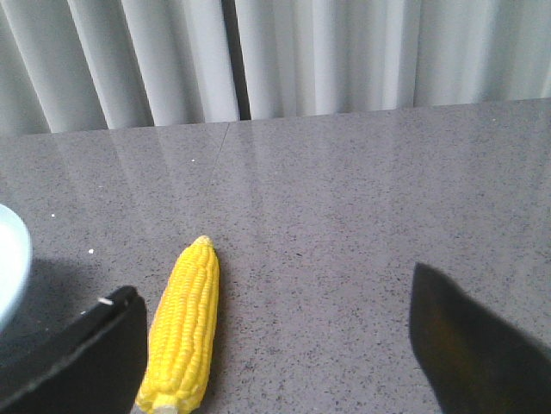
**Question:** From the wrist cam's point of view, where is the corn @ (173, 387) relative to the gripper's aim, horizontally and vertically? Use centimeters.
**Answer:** Left: 6.9cm / down: 14.3cm.

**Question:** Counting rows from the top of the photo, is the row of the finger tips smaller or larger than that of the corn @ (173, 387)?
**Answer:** Smaller.

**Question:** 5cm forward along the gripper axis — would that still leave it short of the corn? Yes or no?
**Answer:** Yes.

